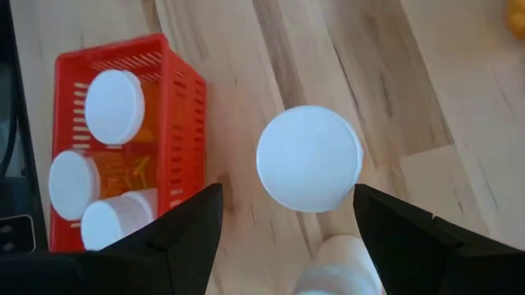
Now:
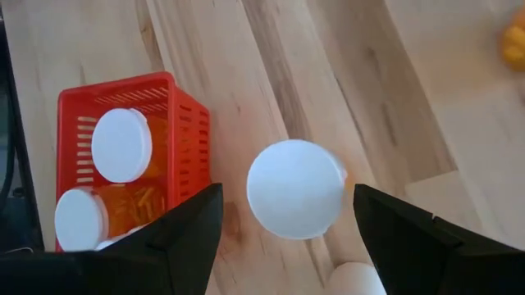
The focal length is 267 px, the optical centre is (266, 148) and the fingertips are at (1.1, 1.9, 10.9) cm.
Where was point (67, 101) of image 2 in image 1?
[64, 65]
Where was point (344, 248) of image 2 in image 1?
[334, 221]
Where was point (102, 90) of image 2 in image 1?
[97, 54]
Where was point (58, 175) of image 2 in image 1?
[54, 138]
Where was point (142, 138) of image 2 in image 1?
[134, 100]
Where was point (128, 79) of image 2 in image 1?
[123, 42]
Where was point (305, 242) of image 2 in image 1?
[296, 214]
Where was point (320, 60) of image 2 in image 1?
[319, 29]
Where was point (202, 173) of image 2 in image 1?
[196, 142]
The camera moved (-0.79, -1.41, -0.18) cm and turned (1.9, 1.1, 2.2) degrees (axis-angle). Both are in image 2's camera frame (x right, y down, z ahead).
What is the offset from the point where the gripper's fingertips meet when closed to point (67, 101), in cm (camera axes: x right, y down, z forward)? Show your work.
Match in image 1: (64, 65)
Lens distortion: small
Without the rotation = (64, 65) rotated by (-1.9, -1.1, -2.2) degrees = (55, 81)
Parallax in y = 81 - 101 = -20 px
Pixels from centre = 81 - 148 = -67 px
Depth = (focal length · move down - pixels from centre · move ahead) / parallax = (267 · (-1.41) - (-67) · (-0.18)) / (-20) = (-376.47 - 12.06) / (-20) = -388.53 / (-20) = 19.4 cm
Right of the camera ≈ -14.7 cm
Down from the camera ≈ -3.5 cm
Offset = (right, down, depth) - fingertips = (-14.7, -3.5, 19.4) - (1.1, 1.9, 10.9) = (-15.8, -5.4, 8.5) cm
Between the fingers? no
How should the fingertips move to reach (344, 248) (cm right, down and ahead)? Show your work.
Match in image 1: (334, 221)
Lens distortion: small
Without the rotation = (334, 221) rotated by (-1.9, -1.1, -2.2) degrees = (332, 228)
Parallax in y = 228 - 248 = -20 px
Pixels from centre = 228 - 148 = 80 px
Depth = (focal length · move down - pixels from centre · move ahead) / parallax = (267 · (-1.41) - 80 · (-0.18)) / (-20) = (-376.47 - (-14.4)) / (-20) = -362.07 / (-20) = 18.1 cm
Right of the camera = (x - centre x) · depth / focal length = (344 - 266) · 18.1 / 267 = 5.3 cm
Down from the camera = (y - centre y) · depth / focal length = (248 - 148) · 18.1 / 267 = 6.8 cm
Offset = (right, down, depth) - fingertips = (5.3, 6.8, 18.1) - (1.1, 1.9, 10.9) = (4.2, 4.9, 7.2) cm
Between the fingers? no
